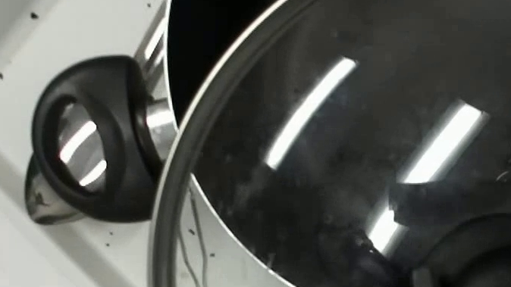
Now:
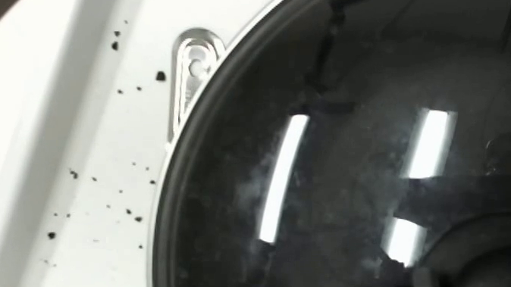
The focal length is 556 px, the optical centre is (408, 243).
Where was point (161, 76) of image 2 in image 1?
out of view
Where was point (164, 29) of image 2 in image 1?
out of view
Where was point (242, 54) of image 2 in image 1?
out of view
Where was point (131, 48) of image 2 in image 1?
out of view
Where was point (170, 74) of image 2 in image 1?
out of view
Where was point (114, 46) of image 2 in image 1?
out of view
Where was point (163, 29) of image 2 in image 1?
out of view
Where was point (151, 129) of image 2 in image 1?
out of view
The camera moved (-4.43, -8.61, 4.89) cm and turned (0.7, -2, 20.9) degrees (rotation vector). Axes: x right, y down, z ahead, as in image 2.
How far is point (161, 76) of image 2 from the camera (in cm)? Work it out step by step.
In image 1: out of view, so can't triangulate
Depth by eye ≈ 33.0 cm
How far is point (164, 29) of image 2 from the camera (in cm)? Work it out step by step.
In image 1: out of view, so can't triangulate
Depth by eye ≈ 32.6 cm
